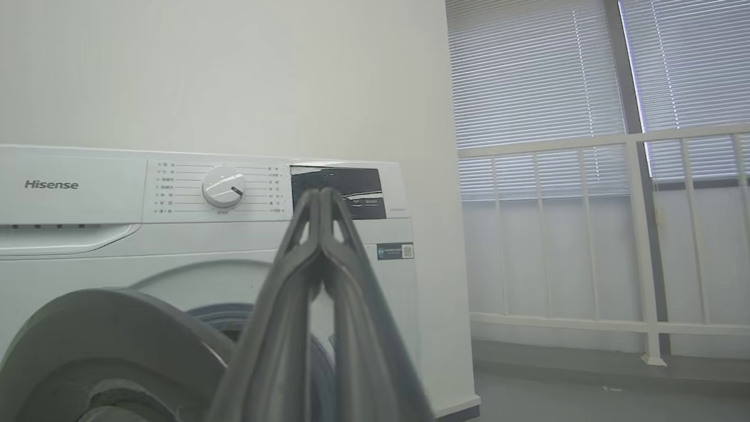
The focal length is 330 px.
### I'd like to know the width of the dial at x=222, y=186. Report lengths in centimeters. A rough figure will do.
6cm, roughly.

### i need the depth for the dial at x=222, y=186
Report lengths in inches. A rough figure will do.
18in or so.

